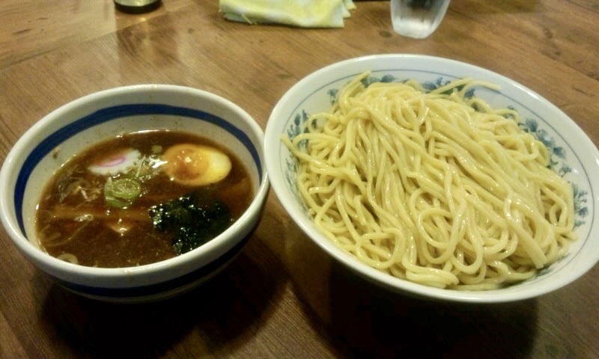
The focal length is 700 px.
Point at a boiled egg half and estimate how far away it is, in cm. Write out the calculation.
Position in the image: (195, 164)
Edges: (164, 161), (230, 167)
Size in the image = sqrt((230 - 164)^2 + (167 - 161)^2) = 66 px
True size: about 4.7 cm
Distance from the camera = focal length * true size / size in the image = 700 * 4.7 / 66 = 49.8 cm
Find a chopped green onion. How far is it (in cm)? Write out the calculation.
Position in the image: (121, 191)
Edges: (104, 194), (141, 188)
Size in the image = sqrt((141 - 104)^2 + (194 - 188)^2) = 37 px
True size: about 2.6 cm
Distance from the camera = focal length * true size / size in the image = 700 * 2.6 / 37 = 49.2 cm
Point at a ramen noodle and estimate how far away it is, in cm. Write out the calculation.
Position in the image: (433, 185)
Edges: (284, 137), (574, 236)
Size in the image = sqrt((574 - 284)^2 + (236 - 137)^2) = 306 px
True size: about 22.0 cm
Distance from the camera = focal length * true size / size in the image = 700 * 22.0 / 306 = 50.3 cm
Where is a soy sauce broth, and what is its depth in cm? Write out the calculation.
Position in the image: (127, 224)
Edges: (37, 229), (245, 168)
Size in the image = sqrt((245 - 37)^2 + (229 - 168)^2) = 217 px
True size: about 14.6 cm
Distance from the camera = focal length * true size / size in the image = 700 * 14.6 / 217 = 47.1 cm
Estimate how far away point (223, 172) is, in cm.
49.6
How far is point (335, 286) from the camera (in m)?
0.485
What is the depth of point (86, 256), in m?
0.439
